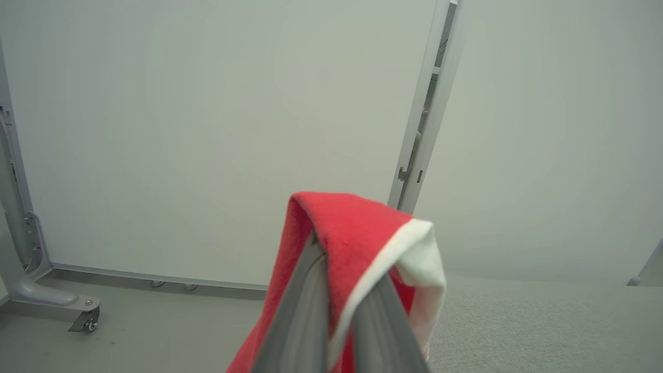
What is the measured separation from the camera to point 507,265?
799 millimetres

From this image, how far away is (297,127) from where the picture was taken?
2.050 feet

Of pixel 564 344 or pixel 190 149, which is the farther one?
pixel 190 149

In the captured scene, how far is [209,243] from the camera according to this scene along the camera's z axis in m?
0.709

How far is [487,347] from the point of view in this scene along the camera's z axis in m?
0.330

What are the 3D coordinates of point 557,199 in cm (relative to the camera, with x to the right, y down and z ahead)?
(67.2, 4.0, 73.3)

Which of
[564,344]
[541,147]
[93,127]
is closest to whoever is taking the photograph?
[564,344]

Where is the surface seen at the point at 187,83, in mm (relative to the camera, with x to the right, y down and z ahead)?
(-327, -234, 570)

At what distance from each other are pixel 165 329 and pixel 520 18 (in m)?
1.188

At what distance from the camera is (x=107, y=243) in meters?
0.687

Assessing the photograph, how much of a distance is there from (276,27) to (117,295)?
869 mm

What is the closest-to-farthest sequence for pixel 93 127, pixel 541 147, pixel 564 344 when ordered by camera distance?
1. pixel 564 344
2. pixel 93 127
3. pixel 541 147

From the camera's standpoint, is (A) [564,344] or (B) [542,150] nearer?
(A) [564,344]

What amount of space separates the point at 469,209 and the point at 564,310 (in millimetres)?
346

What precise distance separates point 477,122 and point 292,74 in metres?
0.479

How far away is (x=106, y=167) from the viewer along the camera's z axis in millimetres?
619

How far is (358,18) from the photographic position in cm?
55.7

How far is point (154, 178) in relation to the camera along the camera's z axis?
25.19 inches

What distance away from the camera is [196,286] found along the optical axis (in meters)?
0.821

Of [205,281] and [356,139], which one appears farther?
[205,281]

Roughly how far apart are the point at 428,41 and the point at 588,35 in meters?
0.420

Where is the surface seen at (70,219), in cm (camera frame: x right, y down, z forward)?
(-70.7, 9.1, 65.6)

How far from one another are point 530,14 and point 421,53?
0.909ft
